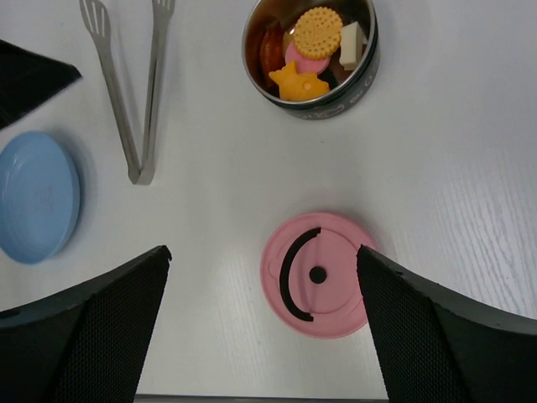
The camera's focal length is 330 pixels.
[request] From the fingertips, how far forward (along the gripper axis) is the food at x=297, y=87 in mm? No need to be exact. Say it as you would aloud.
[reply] one hundred ninety-seven millimetres
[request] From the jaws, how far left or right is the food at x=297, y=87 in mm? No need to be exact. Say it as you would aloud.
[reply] right thirty-one millimetres
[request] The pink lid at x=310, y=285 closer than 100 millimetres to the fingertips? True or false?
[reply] false
